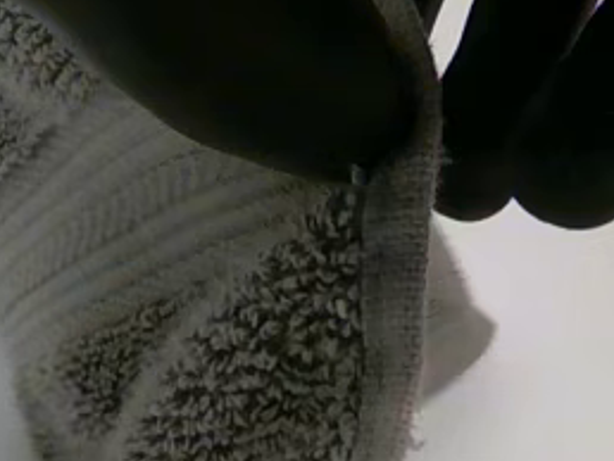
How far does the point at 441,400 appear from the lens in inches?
14.71

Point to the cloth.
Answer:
[201, 421]

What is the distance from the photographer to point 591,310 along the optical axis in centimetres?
47.0

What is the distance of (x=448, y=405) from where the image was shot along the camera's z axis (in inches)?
14.79

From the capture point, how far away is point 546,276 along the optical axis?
0.460m

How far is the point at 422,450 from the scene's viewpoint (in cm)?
35.6

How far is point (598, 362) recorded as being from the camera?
0.453 meters
